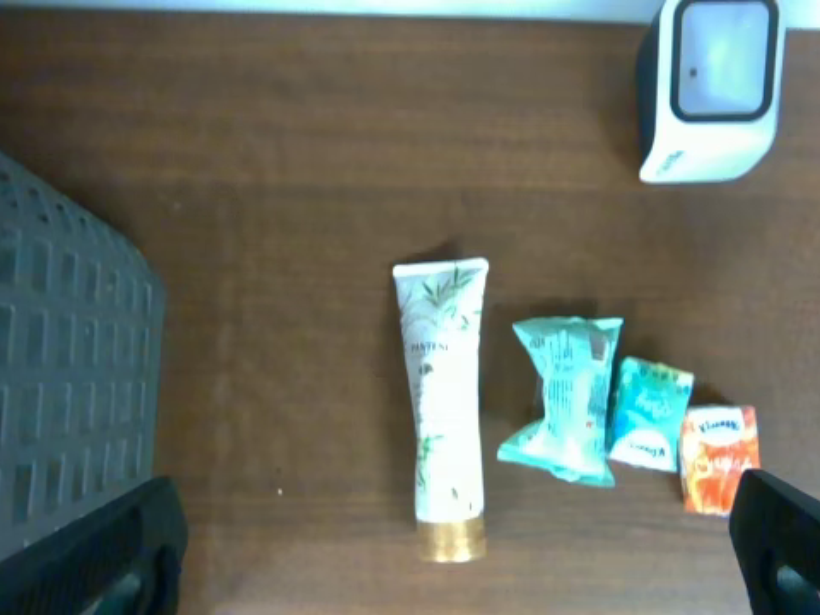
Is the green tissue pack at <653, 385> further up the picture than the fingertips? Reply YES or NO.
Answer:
YES.
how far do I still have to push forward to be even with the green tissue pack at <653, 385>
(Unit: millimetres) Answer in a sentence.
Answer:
Looking down the gripper's axis, the fingertips are behind the green tissue pack at <653, 385> by 268 millimetres.
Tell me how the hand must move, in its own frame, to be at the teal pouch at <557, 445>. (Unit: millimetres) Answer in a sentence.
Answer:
In the end effector's frame, the offset from the fingertips to the teal pouch at <557, 445> is 66 millimetres to the right, 181 millimetres down and 233 millimetres forward.
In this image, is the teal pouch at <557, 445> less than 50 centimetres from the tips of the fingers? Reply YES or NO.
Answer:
YES
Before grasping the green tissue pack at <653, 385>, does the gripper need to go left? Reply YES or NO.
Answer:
NO
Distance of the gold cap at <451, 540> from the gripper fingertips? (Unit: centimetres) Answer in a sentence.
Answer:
Distance from the claw tips to the gold cap at <451, 540> is estimated at 30.9 centimetres.
